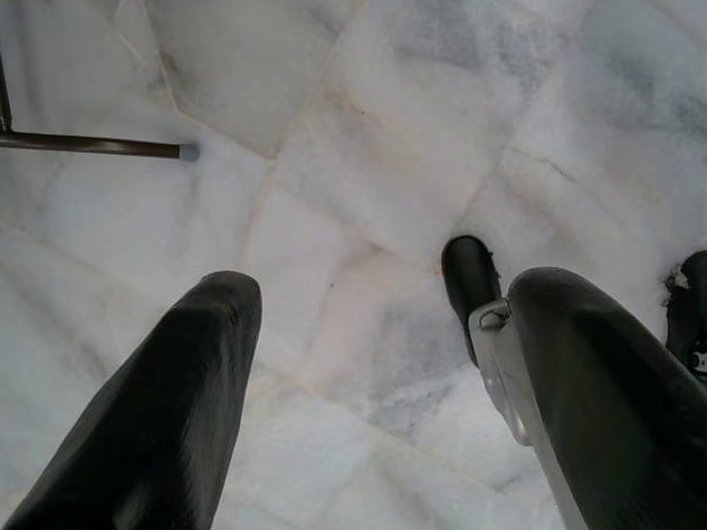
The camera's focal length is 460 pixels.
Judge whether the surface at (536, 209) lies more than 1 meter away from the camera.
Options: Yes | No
No

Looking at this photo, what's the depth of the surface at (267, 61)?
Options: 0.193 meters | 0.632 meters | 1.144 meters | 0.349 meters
0.632 meters

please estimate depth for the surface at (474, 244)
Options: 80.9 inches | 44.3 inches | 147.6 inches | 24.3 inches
24.3 inches

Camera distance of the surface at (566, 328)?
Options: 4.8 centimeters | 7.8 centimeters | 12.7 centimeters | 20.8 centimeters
7.8 centimeters

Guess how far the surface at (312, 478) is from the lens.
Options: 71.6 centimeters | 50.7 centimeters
71.6 centimeters

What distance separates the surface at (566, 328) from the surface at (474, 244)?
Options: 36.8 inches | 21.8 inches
21.8 inches

